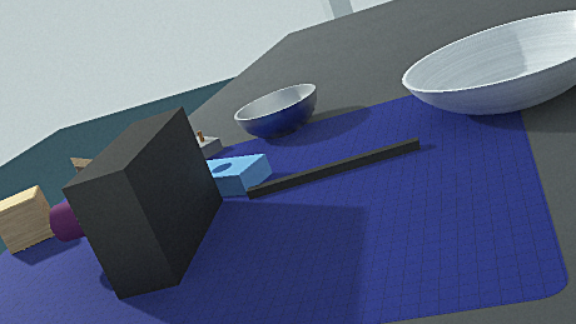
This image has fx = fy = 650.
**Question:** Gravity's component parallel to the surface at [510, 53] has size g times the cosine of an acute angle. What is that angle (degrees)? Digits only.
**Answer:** 48

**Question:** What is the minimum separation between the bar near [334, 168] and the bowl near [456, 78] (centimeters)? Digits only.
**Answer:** 2.9

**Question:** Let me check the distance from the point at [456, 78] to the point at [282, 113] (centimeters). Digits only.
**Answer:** 16.4

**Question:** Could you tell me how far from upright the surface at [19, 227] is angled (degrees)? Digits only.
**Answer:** 0

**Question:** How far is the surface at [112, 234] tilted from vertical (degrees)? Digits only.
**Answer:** 0

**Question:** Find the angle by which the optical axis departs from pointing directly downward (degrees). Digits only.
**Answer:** 72

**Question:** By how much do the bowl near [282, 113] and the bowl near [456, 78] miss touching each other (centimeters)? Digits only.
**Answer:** 11.1

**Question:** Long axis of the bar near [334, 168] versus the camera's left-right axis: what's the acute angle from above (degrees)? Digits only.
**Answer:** 6

